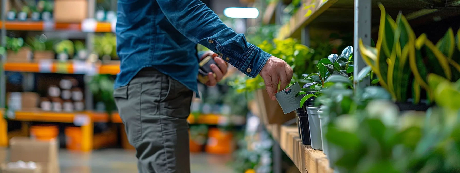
Do you think the cardboard box @ (271,109) or the orange plastic bucket @ (44,132) is closer to the camera? cardboard box
Can u tell how long the orange plastic bucket @ (44,132) is
(in m) Digits only. 0.28
Let me know whether the gray tag card exceeds 0.1 m in width. No
Along its longest axis, how long is the black plastic pot @ (303,126) (m)? Digits only. 0.11
